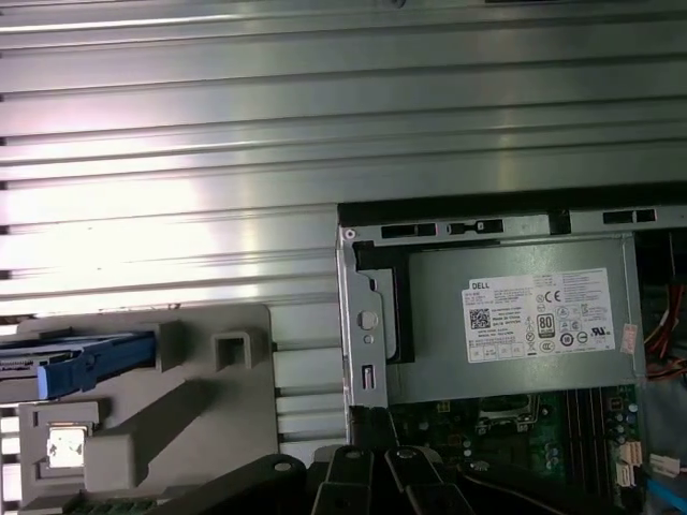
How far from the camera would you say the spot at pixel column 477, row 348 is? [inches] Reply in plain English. Close to 8.5 inches.
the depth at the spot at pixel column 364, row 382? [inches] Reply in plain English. About 7.9 inches.
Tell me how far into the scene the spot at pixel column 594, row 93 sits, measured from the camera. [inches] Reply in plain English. 15.3 inches or so.
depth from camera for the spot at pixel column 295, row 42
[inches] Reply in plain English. Somewhere near 15.1 inches.
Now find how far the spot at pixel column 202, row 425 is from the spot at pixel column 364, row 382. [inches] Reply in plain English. Approximately 8.8 inches.
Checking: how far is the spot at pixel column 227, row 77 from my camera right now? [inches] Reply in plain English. 15.0 inches.
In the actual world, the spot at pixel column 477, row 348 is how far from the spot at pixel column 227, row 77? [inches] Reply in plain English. Close to 12.6 inches.
